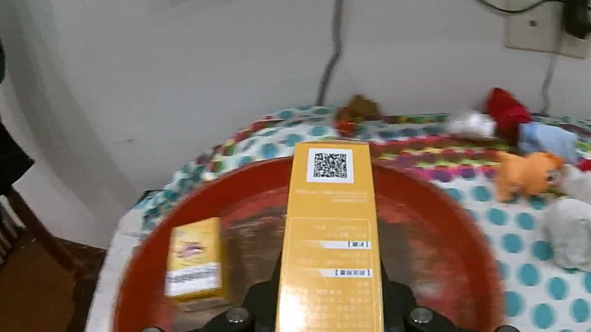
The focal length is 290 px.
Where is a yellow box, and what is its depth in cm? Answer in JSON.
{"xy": [328, 330], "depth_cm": 7.4}
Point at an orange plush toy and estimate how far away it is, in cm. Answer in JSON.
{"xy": [530, 175], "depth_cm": 25.3}
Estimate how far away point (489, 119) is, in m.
0.34
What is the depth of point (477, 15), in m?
0.32
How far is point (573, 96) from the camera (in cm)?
36.3
